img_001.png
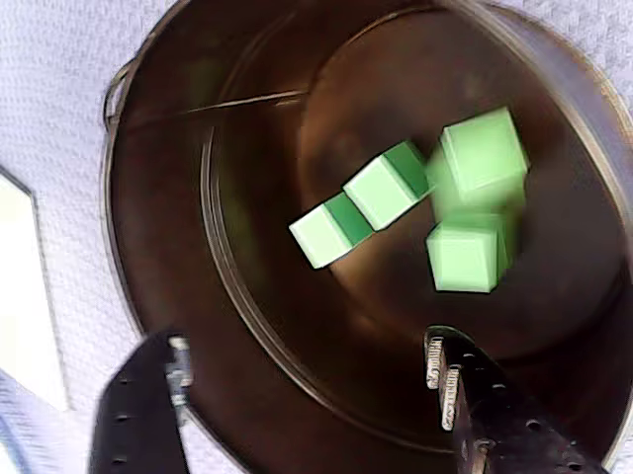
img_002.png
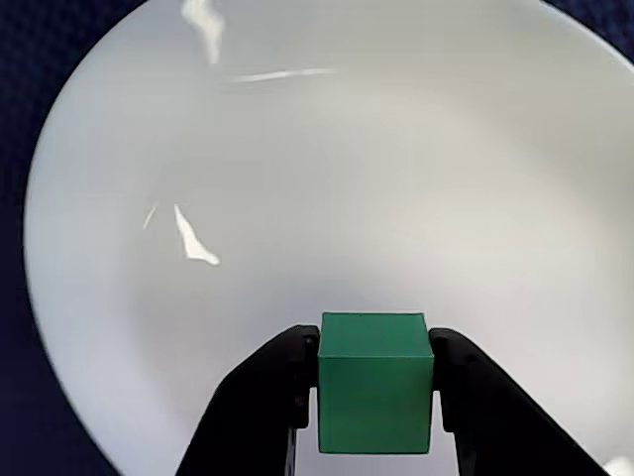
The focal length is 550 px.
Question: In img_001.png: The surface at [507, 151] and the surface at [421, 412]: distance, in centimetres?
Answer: 11.4 centimeters

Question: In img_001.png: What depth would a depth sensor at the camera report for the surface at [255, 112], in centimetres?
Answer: 22.2 centimeters

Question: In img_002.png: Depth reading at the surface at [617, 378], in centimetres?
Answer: 18.2 centimeters

